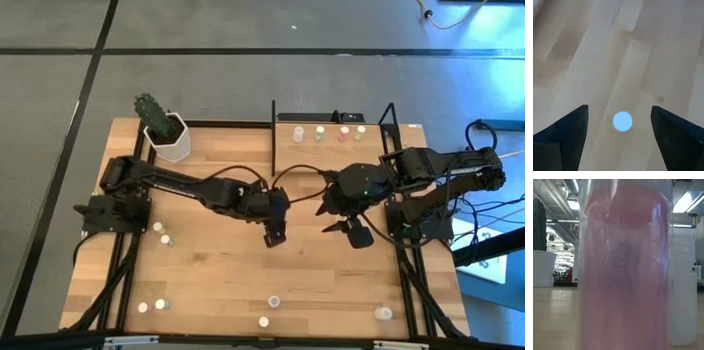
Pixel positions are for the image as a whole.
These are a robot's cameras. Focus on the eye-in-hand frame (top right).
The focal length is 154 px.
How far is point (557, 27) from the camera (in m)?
0.32
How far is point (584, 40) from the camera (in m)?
0.31
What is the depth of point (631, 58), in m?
0.30
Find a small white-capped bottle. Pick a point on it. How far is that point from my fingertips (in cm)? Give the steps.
Where the fingertips would meet: pixel (621, 113), depth ~ 11.0 cm
Small white-capped bottle: pixel (622, 120), depth ~ 26.7 cm
Forward = object depth - fingertip depth = 26.7 - 11.0 = 15.7 cm
Right of the fingertips ~ 1.8 cm
Down from the fingertips ~ 4.0 cm
Straight-line distance = sqrt(forward**2 + right**2 + down**2) = sqrt(15.7**2 + 1.8**2 + 4.0**2) = 16.3 cm
